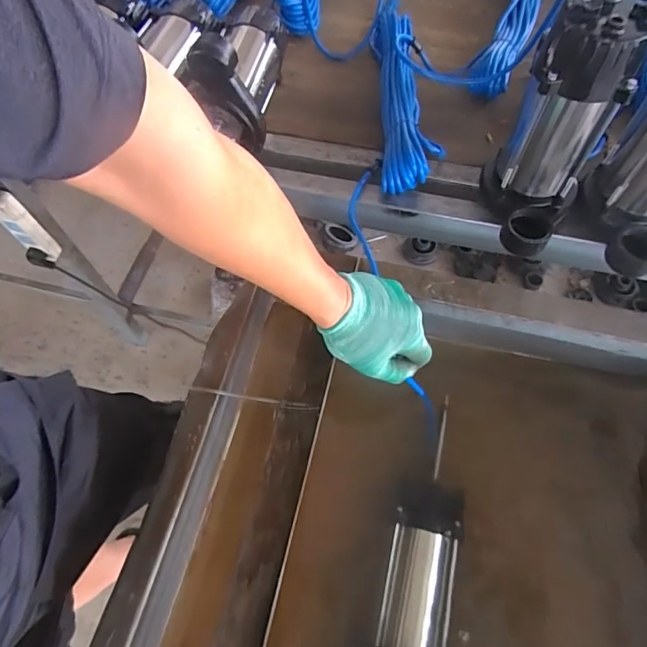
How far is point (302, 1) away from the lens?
778 mm

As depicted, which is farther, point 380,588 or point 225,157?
point 380,588

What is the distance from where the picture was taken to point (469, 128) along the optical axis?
0.69 metres

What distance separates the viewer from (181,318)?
1.28m

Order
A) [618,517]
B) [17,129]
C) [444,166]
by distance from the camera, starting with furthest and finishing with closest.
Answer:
[444,166] → [618,517] → [17,129]

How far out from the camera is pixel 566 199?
0.56m

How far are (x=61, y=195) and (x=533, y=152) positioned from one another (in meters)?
1.60

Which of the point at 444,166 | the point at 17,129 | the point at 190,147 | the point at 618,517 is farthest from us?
the point at 444,166

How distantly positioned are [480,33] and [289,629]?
2.972 feet

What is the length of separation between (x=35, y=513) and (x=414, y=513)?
1.364 ft

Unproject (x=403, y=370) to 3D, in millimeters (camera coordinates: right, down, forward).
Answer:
(85, 49, 486)

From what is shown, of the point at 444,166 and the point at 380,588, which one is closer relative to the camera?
the point at 380,588

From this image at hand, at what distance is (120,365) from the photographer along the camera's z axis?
140.5 centimetres

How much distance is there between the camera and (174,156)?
0.26 metres

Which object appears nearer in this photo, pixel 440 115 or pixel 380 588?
pixel 380 588

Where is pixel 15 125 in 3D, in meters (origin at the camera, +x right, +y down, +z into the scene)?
(-0.139, -0.089, 0.205)

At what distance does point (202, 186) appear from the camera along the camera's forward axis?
27.8 centimetres

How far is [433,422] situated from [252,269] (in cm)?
38.2

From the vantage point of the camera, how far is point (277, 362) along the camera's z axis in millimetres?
662

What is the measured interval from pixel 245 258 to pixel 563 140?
15.74 inches

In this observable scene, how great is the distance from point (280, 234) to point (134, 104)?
5.53 inches

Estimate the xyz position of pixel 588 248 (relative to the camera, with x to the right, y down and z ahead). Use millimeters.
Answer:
(341, -98, 588)

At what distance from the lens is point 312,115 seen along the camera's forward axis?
71.4 cm
